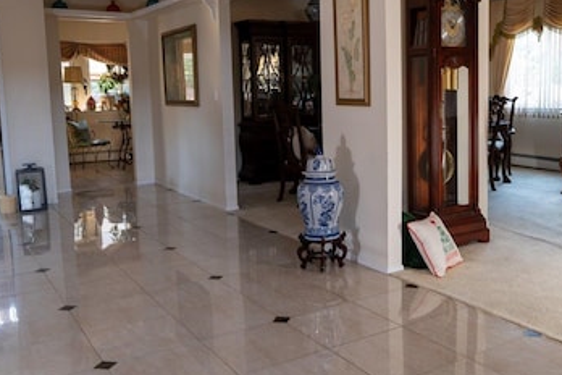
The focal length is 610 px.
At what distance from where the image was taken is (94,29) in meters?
12.0

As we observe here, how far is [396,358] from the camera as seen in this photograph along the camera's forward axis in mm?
3119

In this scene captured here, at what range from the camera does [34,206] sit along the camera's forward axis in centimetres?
741

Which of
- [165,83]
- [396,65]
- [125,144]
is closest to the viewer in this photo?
[396,65]

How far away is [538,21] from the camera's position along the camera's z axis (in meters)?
8.53

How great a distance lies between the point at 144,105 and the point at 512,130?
5.38m

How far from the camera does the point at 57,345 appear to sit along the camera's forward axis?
3548 millimetres

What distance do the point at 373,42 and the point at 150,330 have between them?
2.45m

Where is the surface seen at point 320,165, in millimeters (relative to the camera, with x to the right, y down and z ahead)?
(295, -162, 4466)

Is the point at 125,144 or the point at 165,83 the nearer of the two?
the point at 165,83

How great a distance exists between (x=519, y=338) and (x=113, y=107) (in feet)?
34.4

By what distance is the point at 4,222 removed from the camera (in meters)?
6.89

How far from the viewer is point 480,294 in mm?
3904

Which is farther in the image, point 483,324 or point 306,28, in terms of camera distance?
point 306,28

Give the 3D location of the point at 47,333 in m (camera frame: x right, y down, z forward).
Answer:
(-1.34, 0.84, 3.72)

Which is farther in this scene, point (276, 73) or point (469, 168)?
point (276, 73)

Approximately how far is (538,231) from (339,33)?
8.46ft

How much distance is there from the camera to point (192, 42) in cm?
728

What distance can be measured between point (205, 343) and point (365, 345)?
876 millimetres

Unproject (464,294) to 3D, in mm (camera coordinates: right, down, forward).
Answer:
(1198, 700, 3925)

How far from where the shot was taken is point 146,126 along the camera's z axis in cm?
910

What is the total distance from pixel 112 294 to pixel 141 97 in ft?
17.0

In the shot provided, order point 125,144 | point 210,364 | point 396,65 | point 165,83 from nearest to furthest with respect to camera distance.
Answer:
point 210,364
point 396,65
point 165,83
point 125,144
